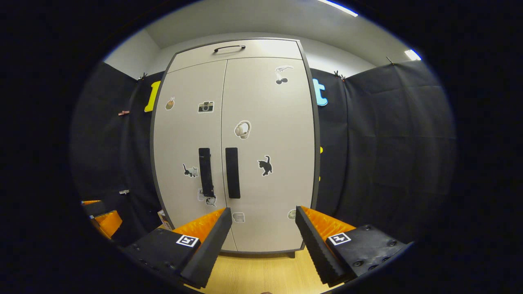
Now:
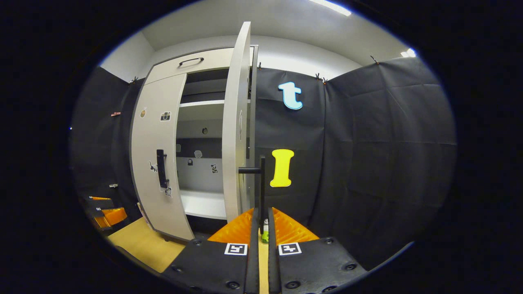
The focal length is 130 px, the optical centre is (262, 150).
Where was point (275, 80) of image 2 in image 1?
hidden
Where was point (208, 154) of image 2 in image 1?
hidden
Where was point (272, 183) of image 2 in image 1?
hidden
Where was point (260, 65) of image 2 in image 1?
hidden
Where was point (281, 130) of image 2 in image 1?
hidden
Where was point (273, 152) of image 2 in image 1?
hidden
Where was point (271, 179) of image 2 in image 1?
hidden
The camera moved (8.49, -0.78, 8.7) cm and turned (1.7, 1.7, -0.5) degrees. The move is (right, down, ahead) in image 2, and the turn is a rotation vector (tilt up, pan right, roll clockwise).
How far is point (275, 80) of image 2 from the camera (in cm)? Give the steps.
In image 1: hidden, so can't triangulate
Depth ≈ 93.1 cm
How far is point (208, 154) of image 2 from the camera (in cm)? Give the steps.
In image 1: hidden, so can't triangulate
Depth ≈ 65.6 cm
